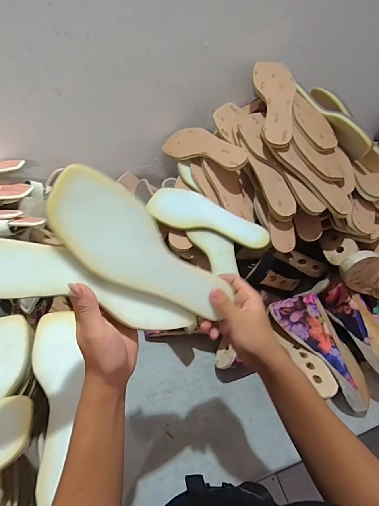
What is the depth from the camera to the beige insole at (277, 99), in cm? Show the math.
Edge pixels: (268, 61), (283, 148)
Physical size across the line of sight: about 17.8 cm
Apparent size = sqrt((283 - 268)^2 + (148 - 61)^2) = 88 px
Focal length: about 310 px
Distance = focal length * physical size / apparent size = 310 * 17.8 / 88 = 62.7 cm
